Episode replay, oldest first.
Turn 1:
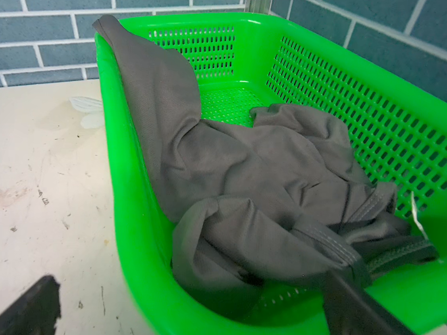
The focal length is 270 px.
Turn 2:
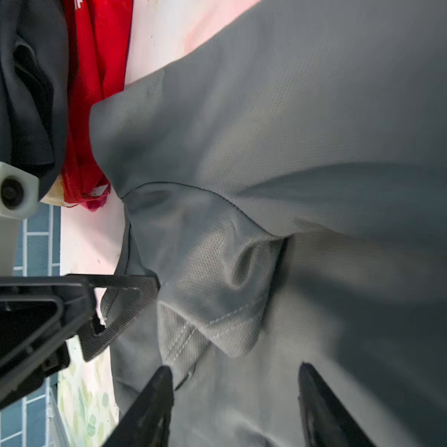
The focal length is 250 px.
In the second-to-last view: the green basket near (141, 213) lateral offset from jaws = 2.0 centimeters to the left
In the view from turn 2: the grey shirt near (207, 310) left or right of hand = Left
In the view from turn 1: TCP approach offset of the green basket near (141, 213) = 3.8 centimeters
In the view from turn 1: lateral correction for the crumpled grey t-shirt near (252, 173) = 6.3 centimeters to the right
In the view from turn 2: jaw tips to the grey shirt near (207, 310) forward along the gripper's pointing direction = 3.4 centimeters
